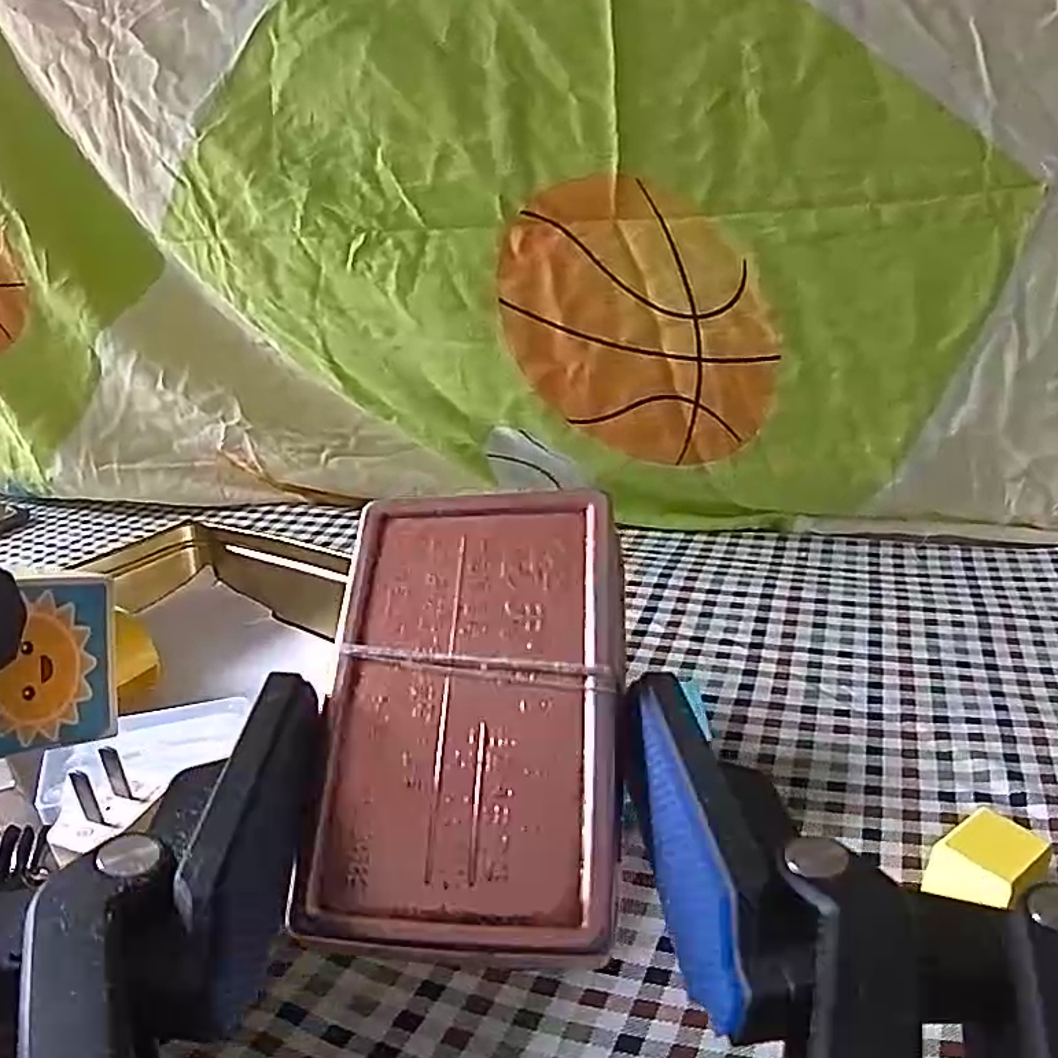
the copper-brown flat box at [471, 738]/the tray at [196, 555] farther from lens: the tray
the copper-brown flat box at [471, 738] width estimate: 0.04 metres
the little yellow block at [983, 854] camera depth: 0.18 metres
